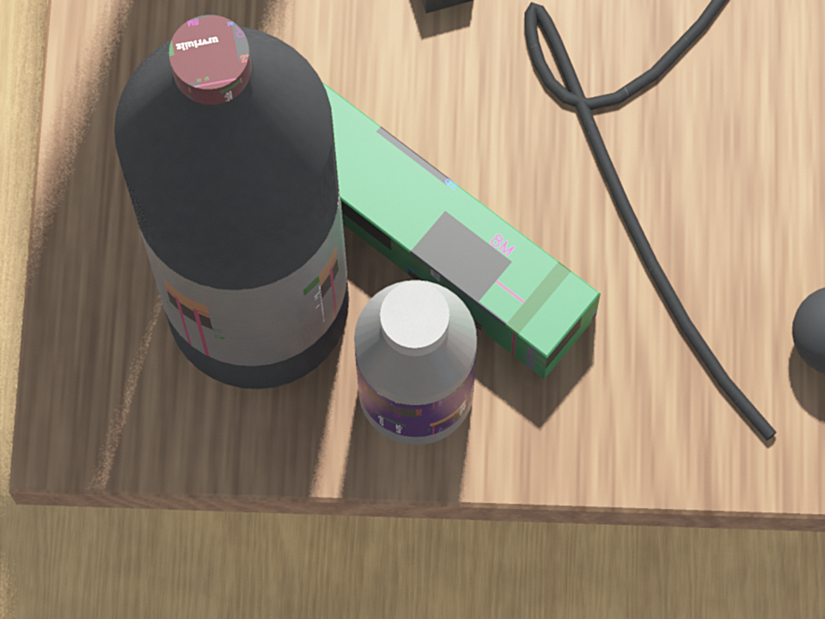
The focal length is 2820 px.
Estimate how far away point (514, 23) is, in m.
1.398
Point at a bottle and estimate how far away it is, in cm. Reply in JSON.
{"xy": [415, 362], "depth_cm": 124.1}
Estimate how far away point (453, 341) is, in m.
1.246
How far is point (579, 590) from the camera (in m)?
2.225
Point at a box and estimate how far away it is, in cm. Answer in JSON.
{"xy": [456, 243], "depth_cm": 132.4}
